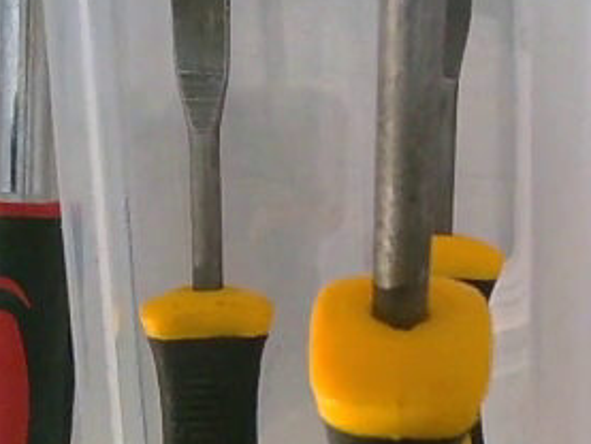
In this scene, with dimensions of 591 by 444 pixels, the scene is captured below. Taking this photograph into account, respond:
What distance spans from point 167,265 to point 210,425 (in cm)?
11.9

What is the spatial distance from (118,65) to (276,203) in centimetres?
5.3

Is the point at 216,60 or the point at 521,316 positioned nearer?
the point at 216,60

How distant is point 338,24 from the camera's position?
224 millimetres

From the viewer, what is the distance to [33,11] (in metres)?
0.135

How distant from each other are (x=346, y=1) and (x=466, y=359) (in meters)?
0.168

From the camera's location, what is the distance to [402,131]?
7.1 centimetres

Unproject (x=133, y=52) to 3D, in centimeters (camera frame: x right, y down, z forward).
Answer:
(-4.0, -4.2, 21.9)

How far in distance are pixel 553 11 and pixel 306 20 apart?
6.7cm

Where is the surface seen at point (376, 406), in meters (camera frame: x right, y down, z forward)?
(0.007, 0.016, 0.069)

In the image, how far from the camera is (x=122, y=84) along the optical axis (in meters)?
0.220

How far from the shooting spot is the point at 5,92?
0.135m

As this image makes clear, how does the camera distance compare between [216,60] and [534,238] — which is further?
[534,238]

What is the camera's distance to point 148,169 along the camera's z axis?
0.221 metres

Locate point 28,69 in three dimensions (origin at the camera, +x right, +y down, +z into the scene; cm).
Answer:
(-4.1, -2.3, 13.5)

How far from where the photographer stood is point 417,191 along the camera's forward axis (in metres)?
0.071

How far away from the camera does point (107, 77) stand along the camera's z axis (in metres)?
0.220

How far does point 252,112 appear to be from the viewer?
0.224 metres

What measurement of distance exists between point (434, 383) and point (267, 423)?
16.6 centimetres

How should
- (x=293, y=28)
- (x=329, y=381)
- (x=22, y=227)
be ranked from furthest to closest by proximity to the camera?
(x=293, y=28), (x=22, y=227), (x=329, y=381)

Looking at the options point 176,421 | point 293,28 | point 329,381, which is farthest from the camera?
point 293,28
